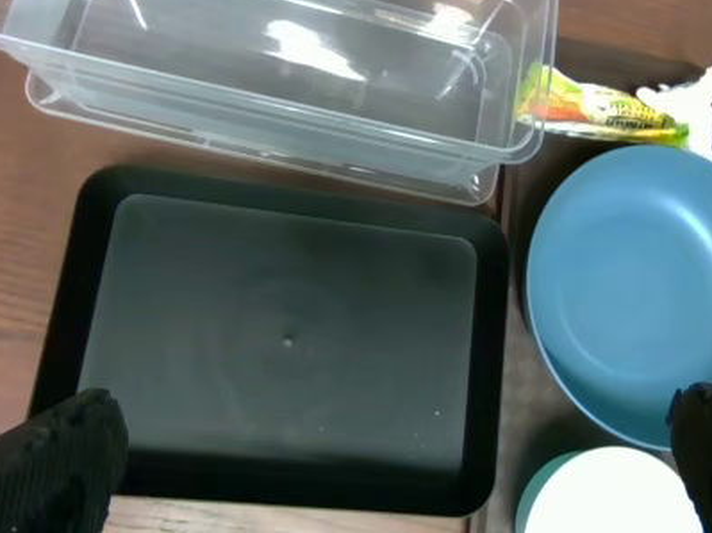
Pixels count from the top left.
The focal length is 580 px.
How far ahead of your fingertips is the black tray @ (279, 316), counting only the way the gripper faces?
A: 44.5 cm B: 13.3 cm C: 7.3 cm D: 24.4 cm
D
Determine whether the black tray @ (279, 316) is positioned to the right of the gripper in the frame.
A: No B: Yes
A
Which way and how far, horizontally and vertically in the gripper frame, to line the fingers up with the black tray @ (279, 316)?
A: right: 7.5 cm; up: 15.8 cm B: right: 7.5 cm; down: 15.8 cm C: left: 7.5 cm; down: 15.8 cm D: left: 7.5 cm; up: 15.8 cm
C
